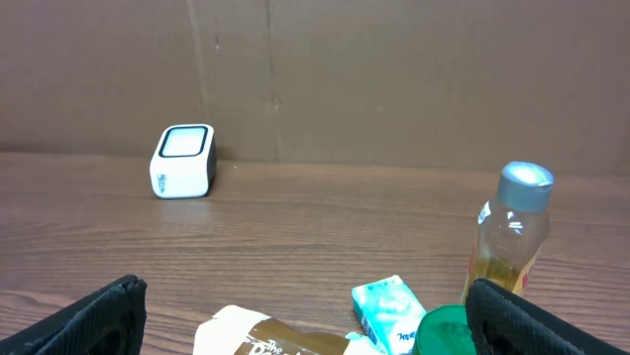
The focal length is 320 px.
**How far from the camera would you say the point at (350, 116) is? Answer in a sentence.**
The camera sees the point at (350, 116) at a depth of 59.1 cm.

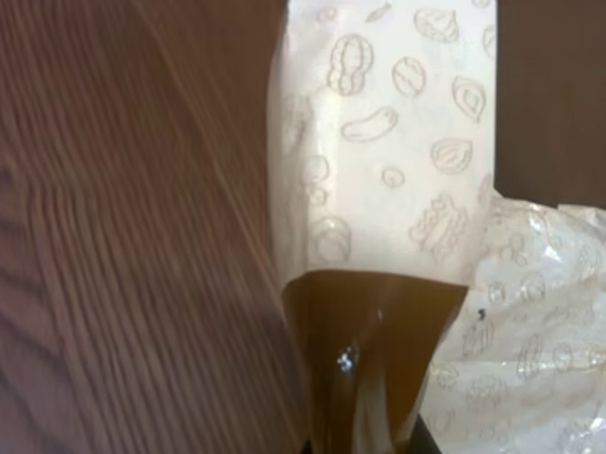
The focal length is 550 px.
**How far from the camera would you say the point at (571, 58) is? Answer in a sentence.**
The camera sees the point at (571, 58) at a depth of 27.8 cm.

